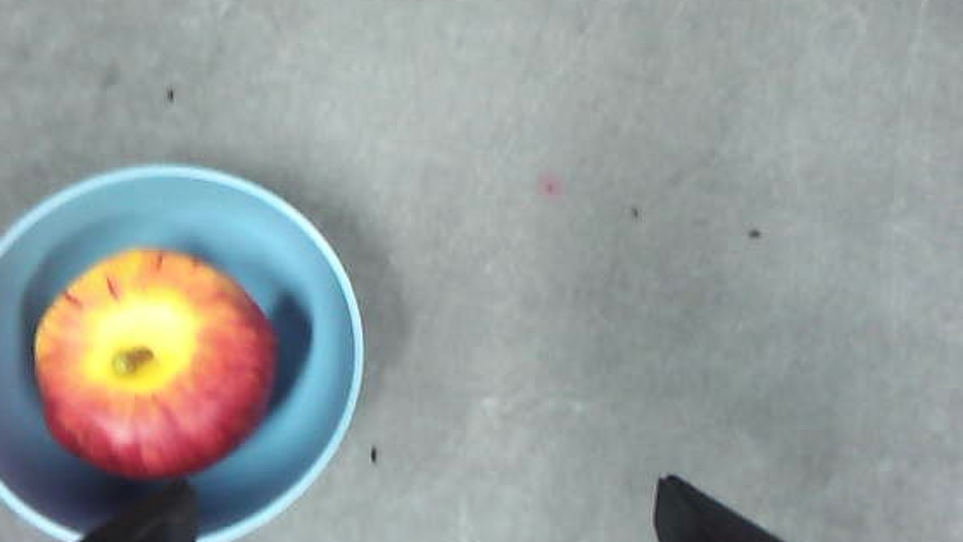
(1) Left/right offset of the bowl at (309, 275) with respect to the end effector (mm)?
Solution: Around 41 mm to the left.
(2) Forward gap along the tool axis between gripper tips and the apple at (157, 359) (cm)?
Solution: The apple at (157, 359): 10.4 cm.
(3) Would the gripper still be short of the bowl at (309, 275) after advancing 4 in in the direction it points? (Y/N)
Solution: Y.
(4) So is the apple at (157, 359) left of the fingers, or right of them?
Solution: That's left.
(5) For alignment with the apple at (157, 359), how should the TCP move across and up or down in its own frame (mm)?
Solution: It's 79 mm to the left and 22 mm down.
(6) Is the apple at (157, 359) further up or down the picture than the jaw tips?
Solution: The apple at (157, 359) is further up in the picture.
